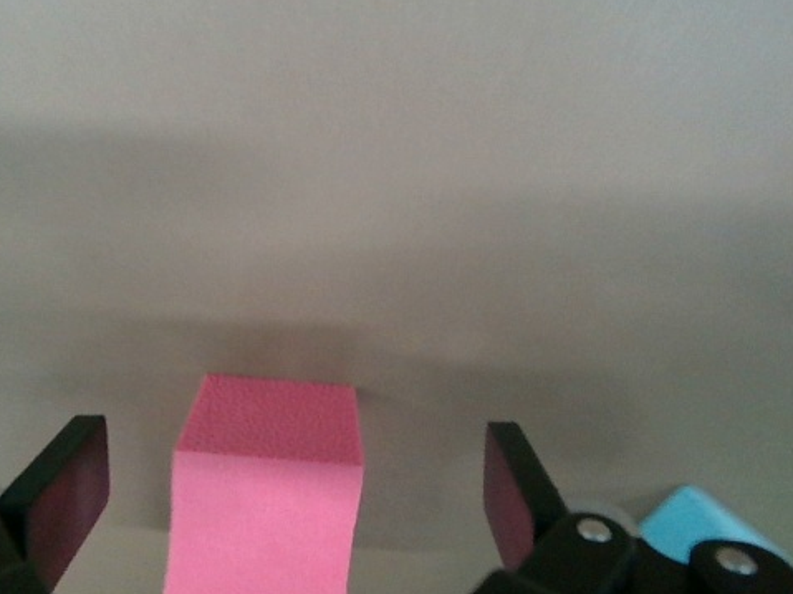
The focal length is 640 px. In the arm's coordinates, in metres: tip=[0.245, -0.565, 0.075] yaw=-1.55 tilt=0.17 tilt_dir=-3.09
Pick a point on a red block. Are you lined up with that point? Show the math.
Red block: pixel (264, 485)
Where the gripper would land: (297, 453)
Error right in the image: about -0.007 m
Error up in the image: about -0.001 m
Image right, in the arm's axes = (cos(yaw), sin(yaw)) = (cos(-1.55), sin(-1.55)) = (0.021, -1.000)
Image up, in the arm's axes = (-sin(yaw), cos(yaw)) = (1.000, 0.021)
Move = error right * image right + error up * image up = -0.007 * (0.021, -1.000) + (-0.001) * (1.000, 0.021) = (-0.001, 0.007) m
New position = tip + move = (0.245, -0.565) + (-0.001, 0.007) = (0.244, -0.558) m
Length of the move = sqrt((-0.001)^2 + 0.007^2) = 0.007 m
Lined up (within 0.02 m)? 0.007 < 0.02, so yes
